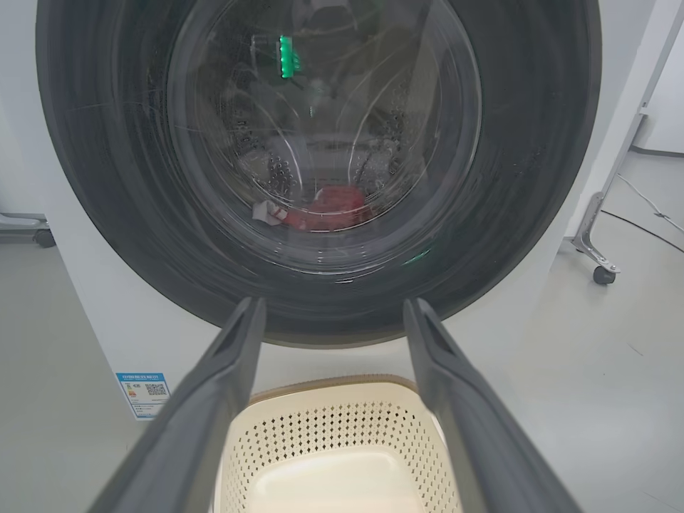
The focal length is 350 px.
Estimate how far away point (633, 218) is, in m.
1.433
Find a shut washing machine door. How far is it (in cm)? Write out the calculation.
Position in the image: (97, 178)
Edge pixels: (65, 173), (569, 173)
Apparent size = 569 - 65 = 504 px
True size ≈ 44.0 cm
Depth = focal length × true size / apparent size = 350 × 44.0 / 504 = 30.6 cm
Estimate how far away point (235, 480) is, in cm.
42.1
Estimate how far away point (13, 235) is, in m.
0.983
